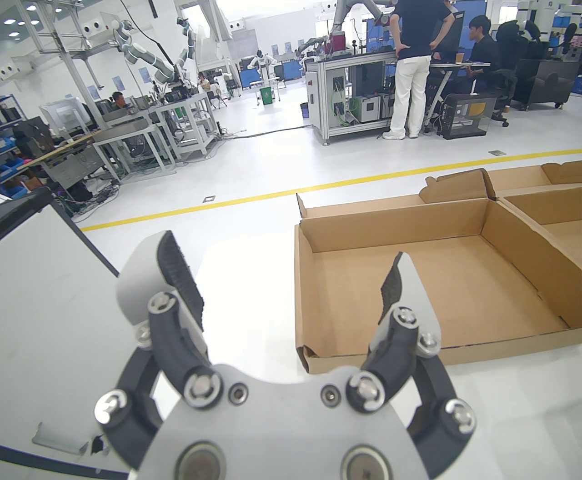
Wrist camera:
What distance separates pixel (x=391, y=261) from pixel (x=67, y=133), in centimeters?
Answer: 439.5
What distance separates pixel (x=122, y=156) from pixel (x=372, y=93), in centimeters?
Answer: 388.8
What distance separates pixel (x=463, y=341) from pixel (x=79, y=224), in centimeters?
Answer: 346.4
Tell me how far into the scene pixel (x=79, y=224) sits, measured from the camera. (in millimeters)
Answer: 2459
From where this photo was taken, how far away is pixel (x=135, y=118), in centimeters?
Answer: 316.6
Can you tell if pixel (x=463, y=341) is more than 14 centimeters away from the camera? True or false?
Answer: true
